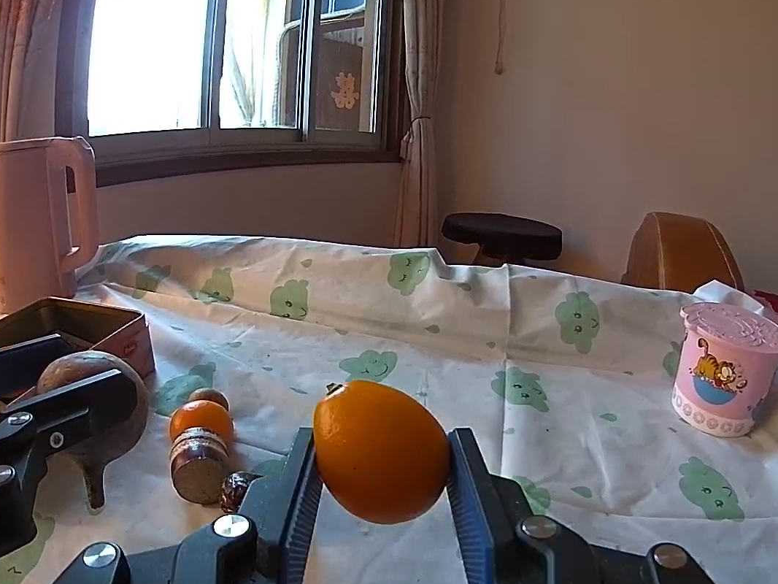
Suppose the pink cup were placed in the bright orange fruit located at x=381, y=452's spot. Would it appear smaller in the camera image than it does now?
no

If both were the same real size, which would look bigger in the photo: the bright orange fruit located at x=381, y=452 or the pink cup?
the bright orange fruit

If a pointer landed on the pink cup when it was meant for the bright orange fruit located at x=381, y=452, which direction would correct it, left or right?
left

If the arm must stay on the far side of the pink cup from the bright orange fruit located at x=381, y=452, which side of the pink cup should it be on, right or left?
right

